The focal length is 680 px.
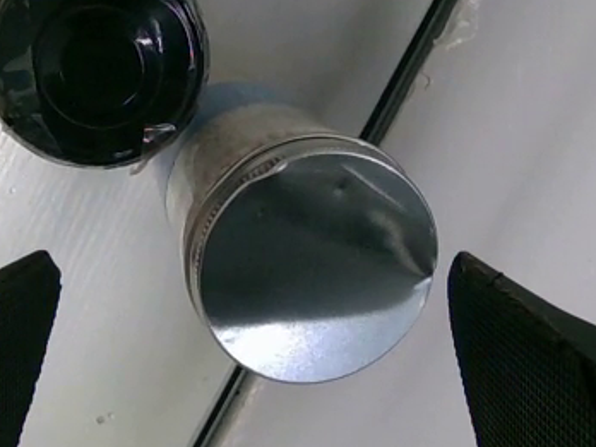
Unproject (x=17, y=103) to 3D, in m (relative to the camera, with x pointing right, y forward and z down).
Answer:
(-0.068, 0.159, -0.029)

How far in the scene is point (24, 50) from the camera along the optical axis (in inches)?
6.04

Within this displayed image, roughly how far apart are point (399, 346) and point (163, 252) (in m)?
0.129

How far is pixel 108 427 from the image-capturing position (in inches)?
12.45

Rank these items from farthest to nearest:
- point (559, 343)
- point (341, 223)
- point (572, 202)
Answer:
point (572, 202) > point (341, 223) > point (559, 343)

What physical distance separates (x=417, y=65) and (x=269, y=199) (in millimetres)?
179

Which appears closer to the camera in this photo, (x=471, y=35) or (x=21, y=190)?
(x=21, y=190)

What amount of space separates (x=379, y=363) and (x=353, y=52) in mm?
154

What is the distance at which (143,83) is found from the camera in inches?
6.45

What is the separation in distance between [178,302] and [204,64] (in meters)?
0.157

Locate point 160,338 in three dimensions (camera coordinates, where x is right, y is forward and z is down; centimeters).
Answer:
(-6.3, 30.9, 5.2)

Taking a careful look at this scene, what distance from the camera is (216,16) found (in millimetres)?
271

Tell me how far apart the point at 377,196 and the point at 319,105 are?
0.153 m

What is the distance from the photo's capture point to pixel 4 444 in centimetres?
12.1

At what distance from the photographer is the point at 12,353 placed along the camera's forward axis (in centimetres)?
12.4

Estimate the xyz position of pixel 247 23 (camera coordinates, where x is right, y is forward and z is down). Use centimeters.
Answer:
(-2.1, 27.5, -8.3)

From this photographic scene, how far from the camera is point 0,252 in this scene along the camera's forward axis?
0.276m

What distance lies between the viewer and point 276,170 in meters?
0.143

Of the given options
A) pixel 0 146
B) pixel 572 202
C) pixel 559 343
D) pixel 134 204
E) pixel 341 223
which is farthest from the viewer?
pixel 572 202

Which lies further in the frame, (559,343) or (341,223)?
(341,223)

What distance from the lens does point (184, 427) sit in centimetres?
32.8

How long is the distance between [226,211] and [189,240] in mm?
13
